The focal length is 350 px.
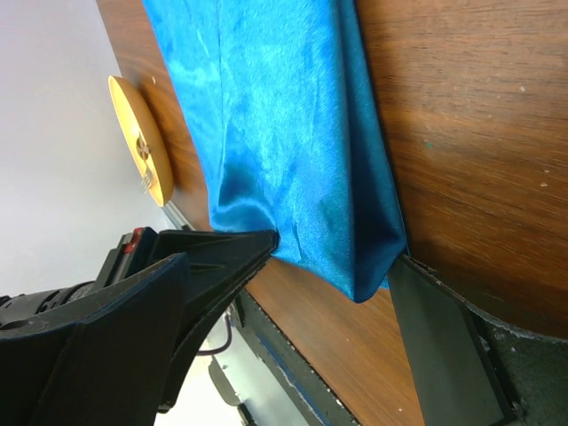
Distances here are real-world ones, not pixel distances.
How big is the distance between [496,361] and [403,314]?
5.9 cm

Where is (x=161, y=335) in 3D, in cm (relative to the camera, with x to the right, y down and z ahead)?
(-4.4, 4.0, 11.8)

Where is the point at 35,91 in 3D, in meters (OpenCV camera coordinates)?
(-0.398, -0.197, 0.536)

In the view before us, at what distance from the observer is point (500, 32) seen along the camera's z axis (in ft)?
0.280

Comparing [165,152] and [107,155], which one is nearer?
[165,152]

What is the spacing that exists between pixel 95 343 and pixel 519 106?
0.388 ft

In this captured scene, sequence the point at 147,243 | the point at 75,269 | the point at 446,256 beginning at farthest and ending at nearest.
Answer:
the point at 75,269, the point at 147,243, the point at 446,256

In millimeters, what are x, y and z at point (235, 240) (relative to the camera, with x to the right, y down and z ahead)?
(-36, 15, 228)

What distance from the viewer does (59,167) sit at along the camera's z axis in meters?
0.598

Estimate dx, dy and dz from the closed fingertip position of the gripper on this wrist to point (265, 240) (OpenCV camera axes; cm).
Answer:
(-1.4, -0.4, 7.0)

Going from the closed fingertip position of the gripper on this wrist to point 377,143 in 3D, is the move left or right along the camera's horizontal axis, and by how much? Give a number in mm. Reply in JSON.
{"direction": "right", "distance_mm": 34}

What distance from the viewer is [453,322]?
91 millimetres

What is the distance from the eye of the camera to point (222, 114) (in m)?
0.235

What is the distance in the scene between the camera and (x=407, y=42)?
0.108 m

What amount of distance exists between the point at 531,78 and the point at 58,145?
0.680 metres

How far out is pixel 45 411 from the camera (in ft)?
0.218

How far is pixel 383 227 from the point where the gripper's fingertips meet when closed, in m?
0.042

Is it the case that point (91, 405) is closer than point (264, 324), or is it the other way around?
point (91, 405)

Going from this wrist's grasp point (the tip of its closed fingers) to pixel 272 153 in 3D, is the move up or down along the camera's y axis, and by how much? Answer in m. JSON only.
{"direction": "up", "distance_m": 0.053}

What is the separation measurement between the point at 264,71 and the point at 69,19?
0.525 meters

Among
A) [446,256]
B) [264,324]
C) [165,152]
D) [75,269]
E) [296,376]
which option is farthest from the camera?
[75,269]

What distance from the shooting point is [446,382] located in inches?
3.74

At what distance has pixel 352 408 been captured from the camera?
0.886 feet

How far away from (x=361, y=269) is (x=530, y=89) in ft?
0.287

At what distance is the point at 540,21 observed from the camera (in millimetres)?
78

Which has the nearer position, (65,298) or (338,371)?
(65,298)

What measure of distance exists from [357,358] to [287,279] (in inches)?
3.18
